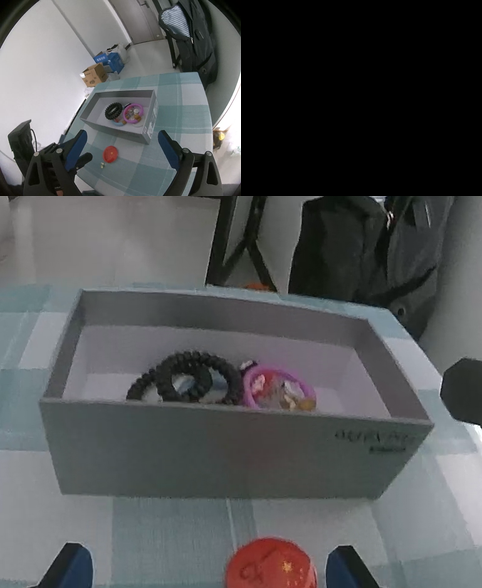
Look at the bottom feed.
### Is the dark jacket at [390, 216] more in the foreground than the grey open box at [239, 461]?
no

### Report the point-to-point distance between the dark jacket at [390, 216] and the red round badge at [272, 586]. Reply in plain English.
Just about 0.447 metres.

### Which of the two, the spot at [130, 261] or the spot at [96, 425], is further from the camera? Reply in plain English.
The spot at [130, 261] is the more distant one.

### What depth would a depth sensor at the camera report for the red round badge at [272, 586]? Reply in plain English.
That's 0.155 metres.

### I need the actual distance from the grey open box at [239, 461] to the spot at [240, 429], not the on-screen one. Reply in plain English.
It's about 0.021 metres.

